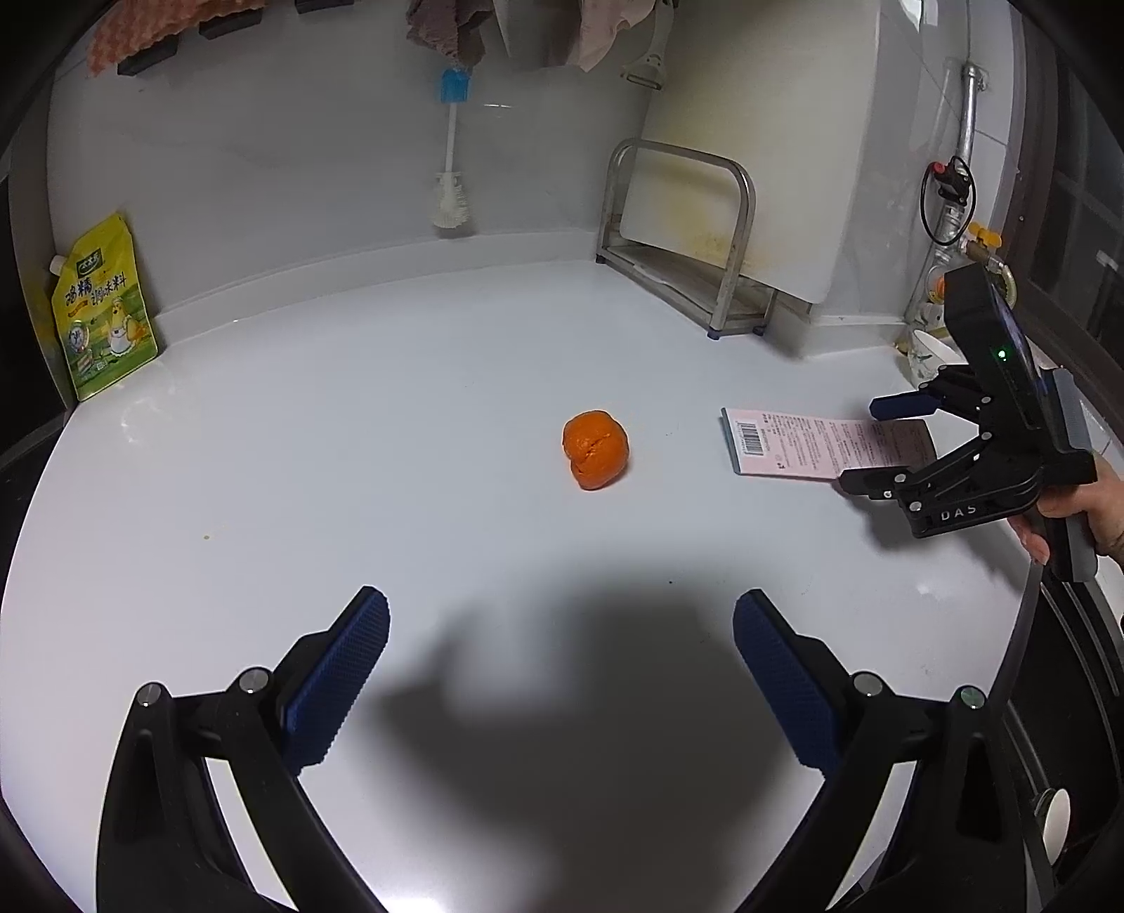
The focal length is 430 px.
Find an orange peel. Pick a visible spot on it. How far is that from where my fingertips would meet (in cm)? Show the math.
Where the fingertips would meet: at (561, 583), depth ~ 13.1 cm
Orange peel: at (594, 449), depth ~ 20.6 cm
Forward = object depth - fingertip depth = 20.6 - 13.1 = 7.5 cm
Right of the fingertips ~ 1.6 cm
Down from the fingertips ~ -4.5 cm
Total distance = sqrt(forward**2 + right**2 + down**2) = sqrt(7.5**2 + 1.6**2 + (-4.5)**2) = 8.9 cm
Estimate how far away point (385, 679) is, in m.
0.143
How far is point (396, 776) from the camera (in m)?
0.117
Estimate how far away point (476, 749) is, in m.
0.129
